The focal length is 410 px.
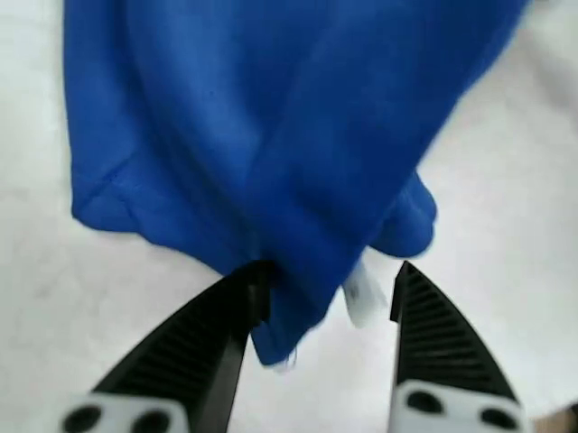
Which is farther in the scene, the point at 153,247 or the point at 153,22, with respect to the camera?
the point at 153,247

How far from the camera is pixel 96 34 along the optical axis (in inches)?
5.03

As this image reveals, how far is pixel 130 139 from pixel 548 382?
0.647 feet

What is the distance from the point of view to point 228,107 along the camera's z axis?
0.123 metres

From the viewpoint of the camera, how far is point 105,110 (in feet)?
0.451

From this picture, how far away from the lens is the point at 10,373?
18.4 centimetres

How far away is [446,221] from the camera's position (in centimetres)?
15.0

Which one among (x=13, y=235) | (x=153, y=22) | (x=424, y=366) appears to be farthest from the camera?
(x=13, y=235)

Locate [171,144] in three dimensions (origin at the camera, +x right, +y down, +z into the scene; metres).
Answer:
(-0.039, -0.024, 0.137)

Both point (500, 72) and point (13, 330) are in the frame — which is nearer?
point (500, 72)

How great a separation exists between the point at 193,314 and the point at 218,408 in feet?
0.080

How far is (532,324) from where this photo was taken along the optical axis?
0.544 feet

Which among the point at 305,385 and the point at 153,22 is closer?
the point at 153,22

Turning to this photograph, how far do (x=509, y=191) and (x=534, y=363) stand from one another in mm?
81

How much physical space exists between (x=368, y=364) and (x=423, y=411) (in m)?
0.105

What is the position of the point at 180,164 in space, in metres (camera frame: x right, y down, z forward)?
(-0.037, -0.018, 0.140)

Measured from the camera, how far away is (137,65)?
12.7cm

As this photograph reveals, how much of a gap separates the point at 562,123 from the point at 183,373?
13.9cm

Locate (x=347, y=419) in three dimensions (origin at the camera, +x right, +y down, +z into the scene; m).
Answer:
(0.027, 0.093, 0.189)

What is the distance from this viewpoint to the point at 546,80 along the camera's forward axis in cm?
13.1

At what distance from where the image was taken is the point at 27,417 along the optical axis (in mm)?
194

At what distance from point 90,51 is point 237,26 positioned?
0.162ft

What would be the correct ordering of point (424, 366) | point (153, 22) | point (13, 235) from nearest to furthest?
point (424, 366), point (153, 22), point (13, 235)
